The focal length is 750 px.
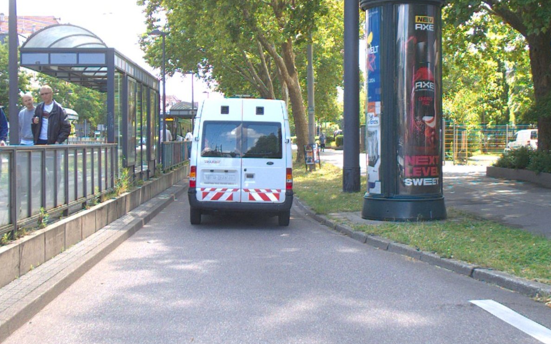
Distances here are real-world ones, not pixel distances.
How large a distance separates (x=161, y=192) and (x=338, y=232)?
8345mm

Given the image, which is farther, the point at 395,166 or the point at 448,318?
the point at 395,166

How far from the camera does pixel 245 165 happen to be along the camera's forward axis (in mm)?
13089

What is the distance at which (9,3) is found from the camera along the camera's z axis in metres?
8.31

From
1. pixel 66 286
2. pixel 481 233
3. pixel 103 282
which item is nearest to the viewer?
pixel 66 286

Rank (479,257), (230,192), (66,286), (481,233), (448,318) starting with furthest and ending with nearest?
1. (230,192)
2. (481,233)
3. (479,257)
4. (66,286)
5. (448,318)

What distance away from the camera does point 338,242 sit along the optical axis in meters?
12.0

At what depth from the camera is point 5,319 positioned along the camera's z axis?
595 cm

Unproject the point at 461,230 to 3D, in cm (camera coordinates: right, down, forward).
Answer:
(300, 91, 1219)

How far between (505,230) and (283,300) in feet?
19.1

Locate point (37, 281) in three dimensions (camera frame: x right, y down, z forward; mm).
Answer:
(-2426, 1061, 7569)

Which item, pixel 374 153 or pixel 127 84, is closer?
pixel 374 153

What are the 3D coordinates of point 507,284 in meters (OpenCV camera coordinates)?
(2.48, 1.15, 8.13)

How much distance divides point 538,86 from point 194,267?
55.7 ft

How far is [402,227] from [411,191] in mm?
1947

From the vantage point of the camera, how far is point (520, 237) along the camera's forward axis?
11.3m

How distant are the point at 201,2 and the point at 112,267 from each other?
1767 centimetres

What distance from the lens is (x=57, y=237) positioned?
359 inches

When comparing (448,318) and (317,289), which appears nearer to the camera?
(448,318)

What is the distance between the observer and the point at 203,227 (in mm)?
13861

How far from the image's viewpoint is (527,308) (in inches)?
279

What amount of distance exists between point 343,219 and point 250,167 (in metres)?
2.73

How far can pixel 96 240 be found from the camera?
1075cm
